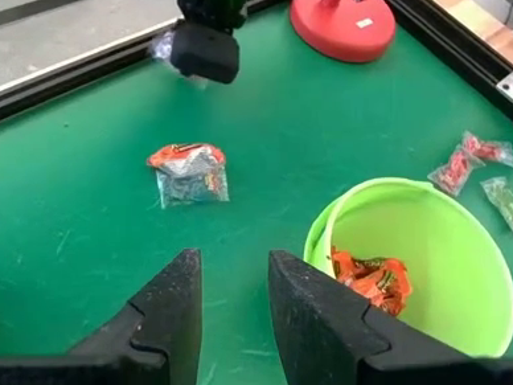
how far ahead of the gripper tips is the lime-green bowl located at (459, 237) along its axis 0.215 m.
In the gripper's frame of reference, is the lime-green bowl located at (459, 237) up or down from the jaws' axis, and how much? 0.095 m down.
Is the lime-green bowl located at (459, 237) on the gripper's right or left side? Right.
